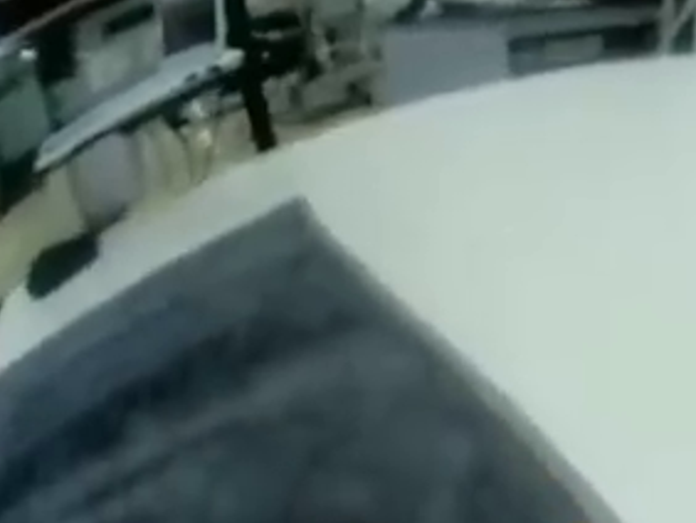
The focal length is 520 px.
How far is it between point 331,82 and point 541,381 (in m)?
4.103

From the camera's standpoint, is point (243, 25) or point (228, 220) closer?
point (228, 220)

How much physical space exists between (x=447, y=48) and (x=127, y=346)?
231.0cm

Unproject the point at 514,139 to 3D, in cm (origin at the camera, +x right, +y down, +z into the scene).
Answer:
(15.5, -12.2, 48.2)

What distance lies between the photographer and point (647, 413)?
0.169 meters

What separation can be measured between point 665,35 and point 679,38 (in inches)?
5.42

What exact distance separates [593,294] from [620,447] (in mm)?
101

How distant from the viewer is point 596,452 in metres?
0.162

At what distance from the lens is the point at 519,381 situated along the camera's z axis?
20.6 centimetres

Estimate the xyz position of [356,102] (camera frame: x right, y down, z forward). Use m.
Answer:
(0.003, -1.201, 3.879)

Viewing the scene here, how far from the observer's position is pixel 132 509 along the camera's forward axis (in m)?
0.206

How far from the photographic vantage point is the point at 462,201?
0.377 m

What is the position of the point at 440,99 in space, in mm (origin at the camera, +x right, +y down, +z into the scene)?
(115, -224, 694)

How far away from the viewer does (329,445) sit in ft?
0.672

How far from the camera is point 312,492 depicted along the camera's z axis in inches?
7.36

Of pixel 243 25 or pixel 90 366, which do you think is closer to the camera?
pixel 90 366

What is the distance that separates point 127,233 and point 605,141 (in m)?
0.504

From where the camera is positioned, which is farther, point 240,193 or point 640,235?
point 240,193

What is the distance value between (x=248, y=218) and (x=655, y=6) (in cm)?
268.5

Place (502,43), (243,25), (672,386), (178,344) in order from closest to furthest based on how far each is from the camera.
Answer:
(672,386) < (178,344) < (243,25) < (502,43)

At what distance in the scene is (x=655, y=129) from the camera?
1.469ft

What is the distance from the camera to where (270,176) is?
0.555 meters

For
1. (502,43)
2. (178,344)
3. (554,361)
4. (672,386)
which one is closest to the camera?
(672,386)
